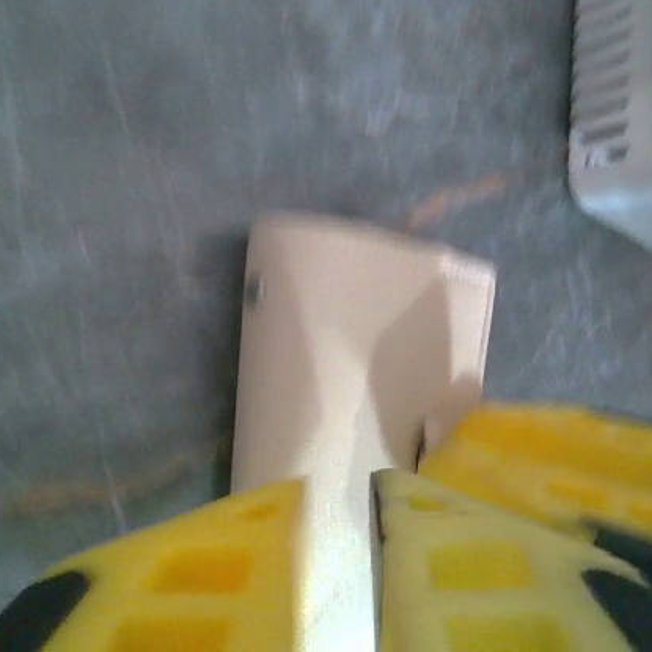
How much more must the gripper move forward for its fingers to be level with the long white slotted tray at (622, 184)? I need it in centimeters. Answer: 14.8
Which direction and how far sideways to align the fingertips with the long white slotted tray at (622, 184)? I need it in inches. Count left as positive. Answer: -4.0
